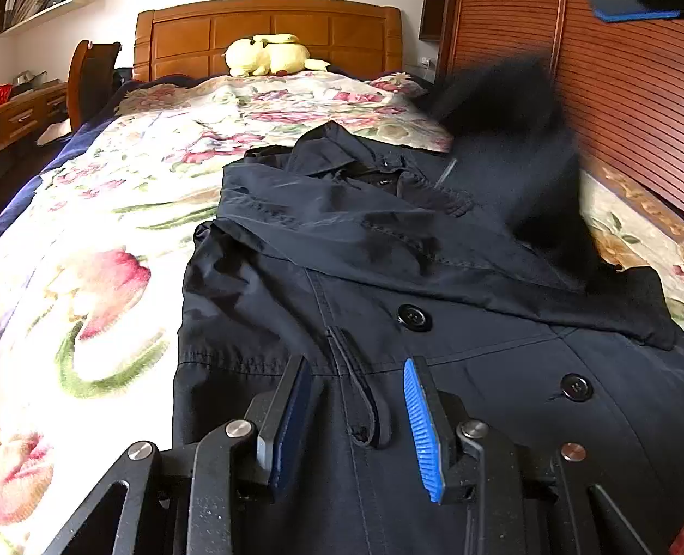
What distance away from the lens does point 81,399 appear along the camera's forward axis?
0.16 m

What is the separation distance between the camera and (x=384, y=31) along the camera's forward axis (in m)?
1.43

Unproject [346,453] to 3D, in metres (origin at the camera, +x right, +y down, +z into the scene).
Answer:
(0.002, 0.083, 0.143)

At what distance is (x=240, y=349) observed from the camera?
0.593ft

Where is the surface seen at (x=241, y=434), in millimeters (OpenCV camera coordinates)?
(-26, 39, 75)

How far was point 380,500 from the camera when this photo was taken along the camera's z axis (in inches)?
4.88

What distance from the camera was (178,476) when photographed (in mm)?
66

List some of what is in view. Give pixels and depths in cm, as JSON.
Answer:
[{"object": "floral bedspread", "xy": [109, 223], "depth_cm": 33.0}, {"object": "button placket", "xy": [366, 392], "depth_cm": 17.0}, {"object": "dark coat", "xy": [420, 310], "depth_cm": 23.5}]

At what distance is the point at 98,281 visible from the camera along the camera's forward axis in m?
0.25

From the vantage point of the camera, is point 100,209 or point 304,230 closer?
point 304,230

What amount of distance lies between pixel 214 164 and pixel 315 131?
0.18 meters

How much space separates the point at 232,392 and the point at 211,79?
4.577 ft

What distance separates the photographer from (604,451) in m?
0.13

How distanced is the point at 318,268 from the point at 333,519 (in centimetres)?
18.6

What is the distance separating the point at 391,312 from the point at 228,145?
50.5 cm

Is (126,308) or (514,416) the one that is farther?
(126,308)

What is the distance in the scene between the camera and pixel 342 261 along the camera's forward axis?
26.4 centimetres
